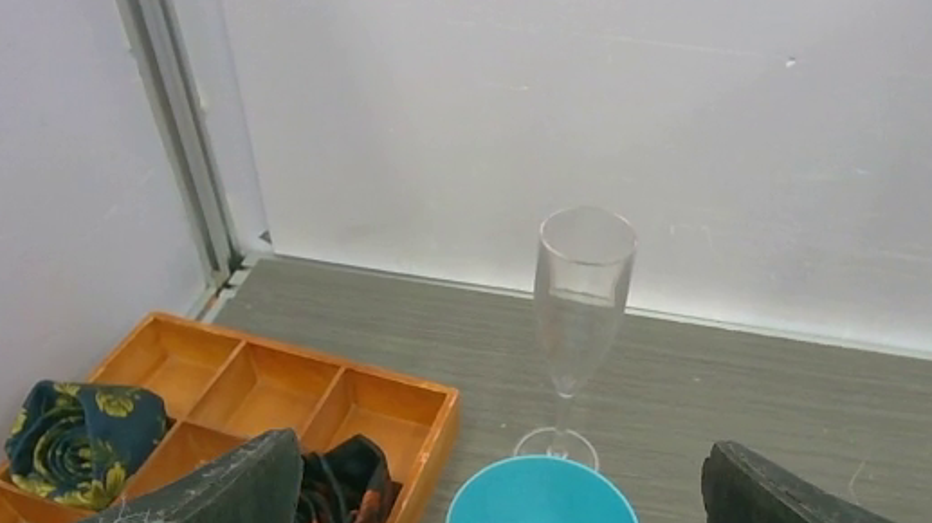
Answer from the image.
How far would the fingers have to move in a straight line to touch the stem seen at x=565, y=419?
Around 417 mm to the stem seen at x=565, y=419.
